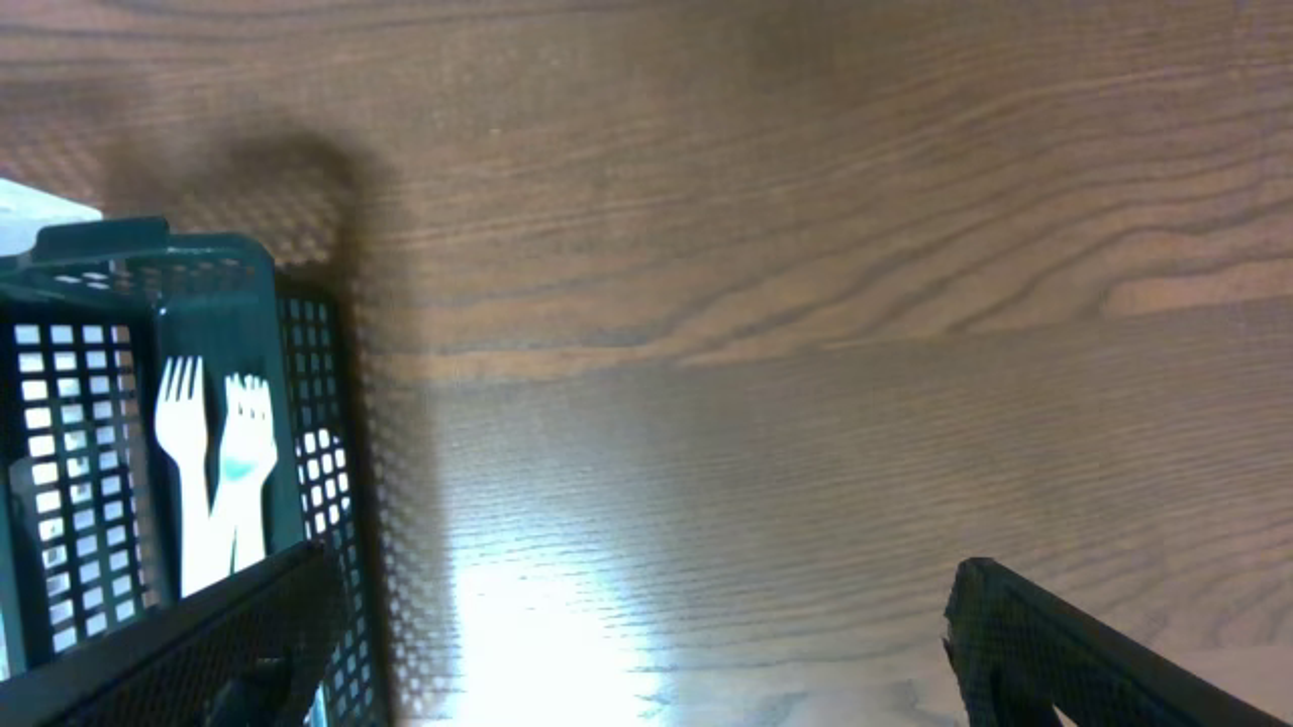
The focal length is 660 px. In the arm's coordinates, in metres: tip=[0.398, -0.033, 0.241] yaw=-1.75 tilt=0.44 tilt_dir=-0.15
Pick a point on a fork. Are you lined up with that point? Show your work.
Fork: at (182, 410)
Spot straight below the gripper: (650, 432)
Error right in the picture ≈ -0.246 m
Error up in the picture ≈ 0.009 m
Picture right, in the arm's axes = (cos(yaw), sin(yaw)) = (cos(-1.75), sin(-1.75)) = (-0.178, -0.984)
Picture up, in the arm's axes = (-sin(yaw), cos(yaw)) = (0.984, -0.178)
Move = error right * picture right + error up * picture up = -0.246 * (-0.178, -0.984) + 0.009 * (0.984, -0.178) = (0.053, 0.240) m
New position = tip + move = (0.398, -0.033) + (0.053, 0.240) = (0.451, 0.207) m
Length of the move = sqrt(0.053^2 + 0.240^2) = 0.246 m
Lined up (within 0.02 m)? 0.246 >= 0.02, so no
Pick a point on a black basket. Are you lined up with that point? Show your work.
Black basket: at (128, 293)
Spot straight below the gripper: (650, 432)
Error right in the picture ≈ -0.254 m
Error up in the picture ≈ 0.068 m
Picture right, in the arm's axes = (cos(yaw), sin(yaw)) = (cos(-1.75), sin(-1.75)) = (-0.178, -0.984)
Picture up, in the arm's axes = (-sin(yaw), cos(yaw)) = (0.984, -0.178)
Move = error right * picture right + error up * picture up = -0.254 * (-0.178, -0.984) + 0.068 * (0.984, -0.178) = (0.112, 0.238) m
New position = tip + move = (0.398, -0.033) + (0.112, 0.238) = (0.510, 0.205) m
Length of the move = sqrt(0.112^2 + 0.238^2) = 0.263 m
Lined up (within 0.02 m)? 0.263 >= 0.02, so no
